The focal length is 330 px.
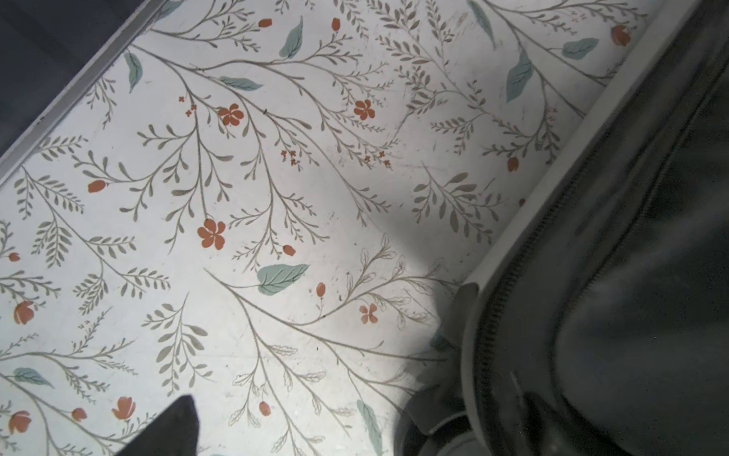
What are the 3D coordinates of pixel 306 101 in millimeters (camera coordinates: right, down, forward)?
(-40, -81, 228)

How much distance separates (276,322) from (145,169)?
125 mm

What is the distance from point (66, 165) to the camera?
20.9 cm

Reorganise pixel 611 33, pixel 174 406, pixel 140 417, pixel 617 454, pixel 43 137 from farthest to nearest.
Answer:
pixel 611 33
pixel 43 137
pixel 140 417
pixel 617 454
pixel 174 406

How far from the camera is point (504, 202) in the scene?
0.228 m

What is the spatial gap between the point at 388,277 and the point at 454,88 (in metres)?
0.132

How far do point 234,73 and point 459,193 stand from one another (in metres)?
0.172

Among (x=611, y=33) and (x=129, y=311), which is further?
(x=611, y=33)

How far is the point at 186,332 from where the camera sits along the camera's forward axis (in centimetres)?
20.1

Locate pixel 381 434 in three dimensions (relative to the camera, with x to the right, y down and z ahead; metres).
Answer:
(0.010, 0.114, 0.201)

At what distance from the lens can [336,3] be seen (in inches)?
9.46

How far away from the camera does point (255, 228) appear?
0.697ft

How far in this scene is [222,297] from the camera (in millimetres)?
205

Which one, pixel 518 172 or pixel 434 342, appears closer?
pixel 434 342

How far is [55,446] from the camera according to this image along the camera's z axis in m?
0.186

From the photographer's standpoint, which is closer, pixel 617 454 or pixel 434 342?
pixel 617 454

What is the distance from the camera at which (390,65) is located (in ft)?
0.776

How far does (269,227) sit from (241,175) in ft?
0.123

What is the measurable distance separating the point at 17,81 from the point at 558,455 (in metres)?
0.349

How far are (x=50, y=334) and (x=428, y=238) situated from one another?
0.235 m

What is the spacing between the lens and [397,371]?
0.207 meters

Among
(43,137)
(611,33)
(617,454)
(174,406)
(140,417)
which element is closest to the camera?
(174,406)

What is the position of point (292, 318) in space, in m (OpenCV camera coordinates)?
(-0.044, 0.052, 0.206)
